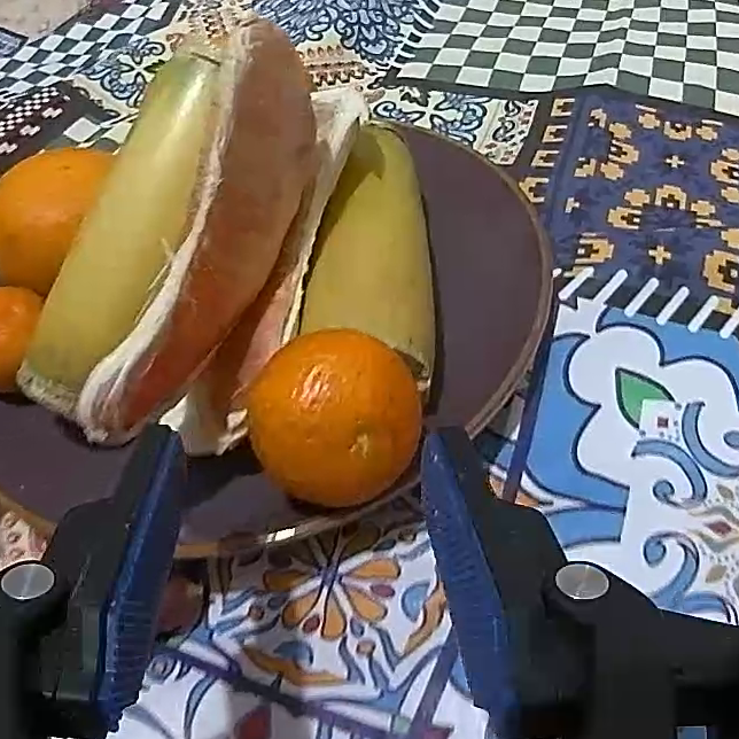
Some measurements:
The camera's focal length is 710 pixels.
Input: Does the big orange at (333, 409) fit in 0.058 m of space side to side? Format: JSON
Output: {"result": true}
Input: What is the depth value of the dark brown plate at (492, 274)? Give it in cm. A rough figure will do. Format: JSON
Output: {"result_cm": 20}
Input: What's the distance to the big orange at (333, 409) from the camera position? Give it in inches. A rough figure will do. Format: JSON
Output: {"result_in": 5}
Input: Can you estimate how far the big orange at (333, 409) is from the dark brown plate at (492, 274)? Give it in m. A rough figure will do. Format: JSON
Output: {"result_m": 0.08}
